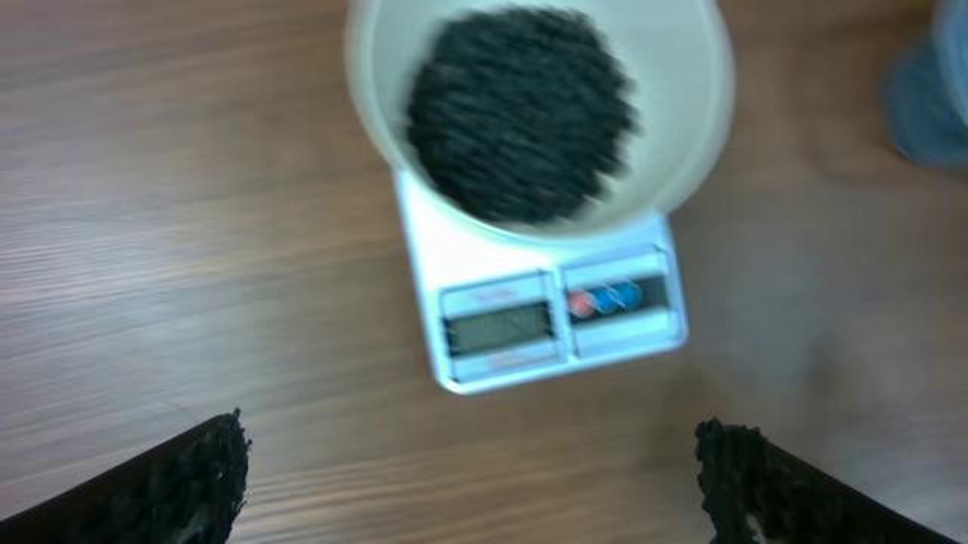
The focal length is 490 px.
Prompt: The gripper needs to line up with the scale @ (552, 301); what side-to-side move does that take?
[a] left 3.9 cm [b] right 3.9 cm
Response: b

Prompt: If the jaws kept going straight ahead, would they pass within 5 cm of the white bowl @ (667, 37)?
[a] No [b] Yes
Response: a

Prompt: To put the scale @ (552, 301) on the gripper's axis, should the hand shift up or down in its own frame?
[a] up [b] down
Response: b

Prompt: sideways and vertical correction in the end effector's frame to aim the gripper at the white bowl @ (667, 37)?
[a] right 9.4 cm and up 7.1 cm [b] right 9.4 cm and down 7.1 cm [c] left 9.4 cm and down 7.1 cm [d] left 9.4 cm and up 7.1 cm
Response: a

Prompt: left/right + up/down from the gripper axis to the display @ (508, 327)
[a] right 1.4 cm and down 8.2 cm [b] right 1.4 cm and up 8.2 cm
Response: a

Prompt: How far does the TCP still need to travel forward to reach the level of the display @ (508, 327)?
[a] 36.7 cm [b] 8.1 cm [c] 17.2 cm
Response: c

